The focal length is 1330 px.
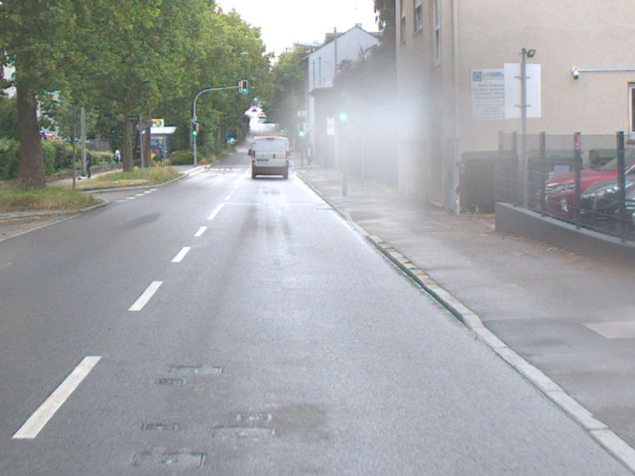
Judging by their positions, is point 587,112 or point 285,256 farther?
point 587,112

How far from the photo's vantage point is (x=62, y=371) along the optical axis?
968cm

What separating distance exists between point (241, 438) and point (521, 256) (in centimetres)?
1165

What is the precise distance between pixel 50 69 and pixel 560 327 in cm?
2397

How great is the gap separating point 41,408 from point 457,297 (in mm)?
6918

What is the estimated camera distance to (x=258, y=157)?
7300 cm

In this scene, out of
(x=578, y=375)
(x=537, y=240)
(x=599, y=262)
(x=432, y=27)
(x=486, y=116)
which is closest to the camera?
(x=578, y=375)

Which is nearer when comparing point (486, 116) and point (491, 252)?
point (491, 252)

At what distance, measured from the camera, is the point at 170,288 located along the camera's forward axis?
15.5 m

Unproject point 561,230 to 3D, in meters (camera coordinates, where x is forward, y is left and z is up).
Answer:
(20.26, -3.70, 0.11)

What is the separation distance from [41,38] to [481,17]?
1106 centimetres

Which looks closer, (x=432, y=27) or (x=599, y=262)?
(x=599, y=262)

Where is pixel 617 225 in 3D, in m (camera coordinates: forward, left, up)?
(17.34, -3.88, 0.16)

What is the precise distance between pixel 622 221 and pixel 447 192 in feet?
53.2

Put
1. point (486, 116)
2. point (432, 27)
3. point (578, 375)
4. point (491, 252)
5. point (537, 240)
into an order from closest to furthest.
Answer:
point (578, 375)
point (491, 252)
point (537, 240)
point (486, 116)
point (432, 27)

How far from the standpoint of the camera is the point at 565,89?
109ft

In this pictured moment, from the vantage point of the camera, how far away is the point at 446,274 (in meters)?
16.8

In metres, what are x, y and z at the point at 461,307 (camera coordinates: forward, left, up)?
(13.50, -1.45, -0.65)

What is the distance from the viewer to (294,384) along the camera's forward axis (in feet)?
30.0

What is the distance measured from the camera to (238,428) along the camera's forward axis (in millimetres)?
7769

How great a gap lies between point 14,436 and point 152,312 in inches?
235

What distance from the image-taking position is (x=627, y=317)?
12275mm

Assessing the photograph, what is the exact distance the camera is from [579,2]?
3298cm
